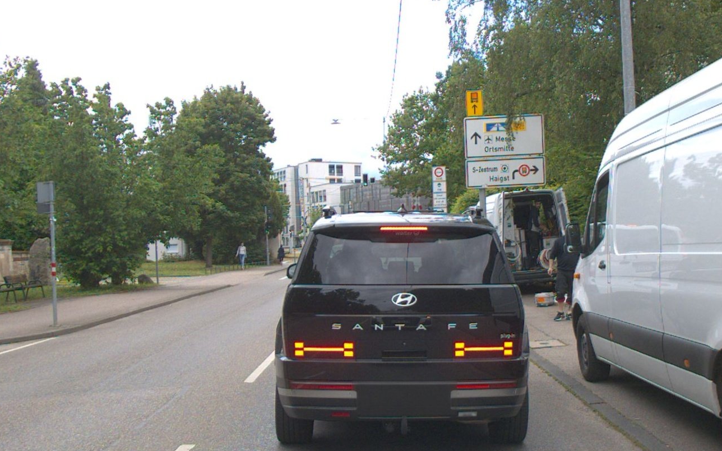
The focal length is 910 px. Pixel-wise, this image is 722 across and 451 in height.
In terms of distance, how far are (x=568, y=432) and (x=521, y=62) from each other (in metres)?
16.0

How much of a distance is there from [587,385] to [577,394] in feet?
1.25

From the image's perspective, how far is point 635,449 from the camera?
21.8ft

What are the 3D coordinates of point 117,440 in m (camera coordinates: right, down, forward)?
(-1.89, 1.59, 7.12)

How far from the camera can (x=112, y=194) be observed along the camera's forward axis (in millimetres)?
32169

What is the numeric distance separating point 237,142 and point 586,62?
4180 centimetres

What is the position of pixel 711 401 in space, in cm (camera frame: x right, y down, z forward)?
(238, 114, 603)

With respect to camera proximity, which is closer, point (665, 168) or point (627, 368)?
point (665, 168)

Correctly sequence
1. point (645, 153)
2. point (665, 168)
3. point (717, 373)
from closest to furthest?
1. point (717, 373)
2. point (665, 168)
3. point (645, 153)

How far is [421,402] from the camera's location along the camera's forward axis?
6.01 m

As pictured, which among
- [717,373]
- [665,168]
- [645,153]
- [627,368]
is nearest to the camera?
[717,373]

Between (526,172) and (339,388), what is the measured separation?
17.4 m

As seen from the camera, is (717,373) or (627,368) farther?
(627,368)

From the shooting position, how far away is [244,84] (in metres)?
61.4

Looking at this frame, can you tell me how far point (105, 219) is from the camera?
32425 millimetres

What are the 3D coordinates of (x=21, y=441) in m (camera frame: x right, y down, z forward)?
(-2.72, 1.65, 7.39)

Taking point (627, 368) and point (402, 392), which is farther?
point (627, 368)

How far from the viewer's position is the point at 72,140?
31561 mm

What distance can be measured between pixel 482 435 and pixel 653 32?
14374 mm

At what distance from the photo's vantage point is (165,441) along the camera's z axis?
7014 millimetres

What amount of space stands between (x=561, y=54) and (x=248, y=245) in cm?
5456

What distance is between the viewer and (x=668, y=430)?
694cm

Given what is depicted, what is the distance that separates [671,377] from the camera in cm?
680
